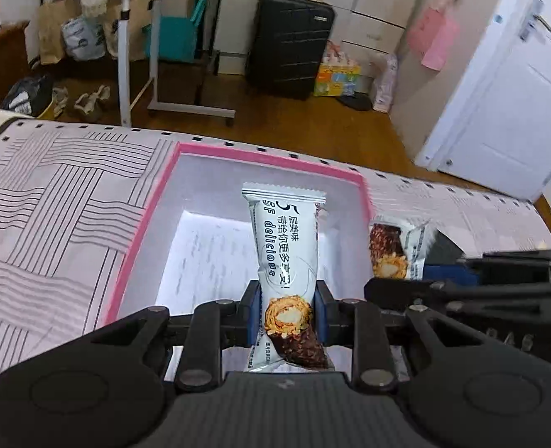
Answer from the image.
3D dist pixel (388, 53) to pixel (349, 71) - 11.3 in.
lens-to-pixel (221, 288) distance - 13.1 in.
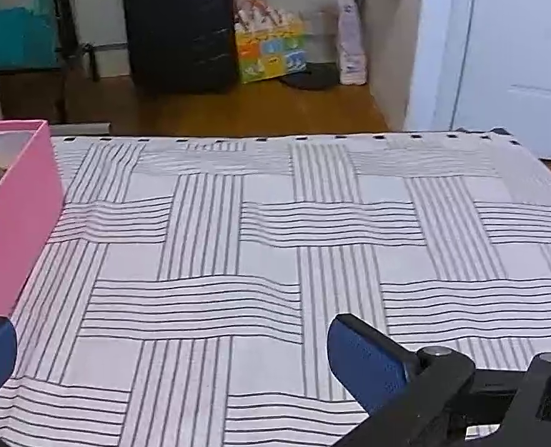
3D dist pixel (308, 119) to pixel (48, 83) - 36.0 in.
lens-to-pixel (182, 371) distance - 15.5 in.
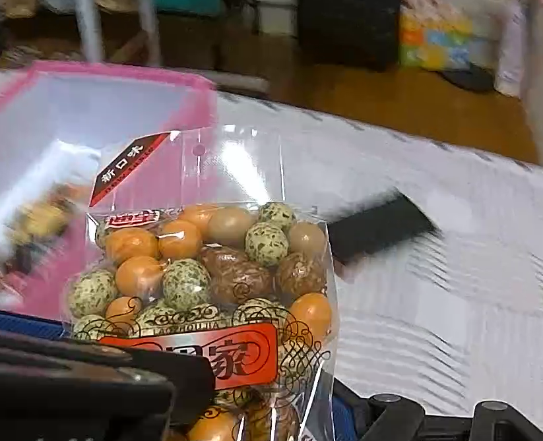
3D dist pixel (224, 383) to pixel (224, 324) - 0.7 in.
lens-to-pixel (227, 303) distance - 5.5 in.
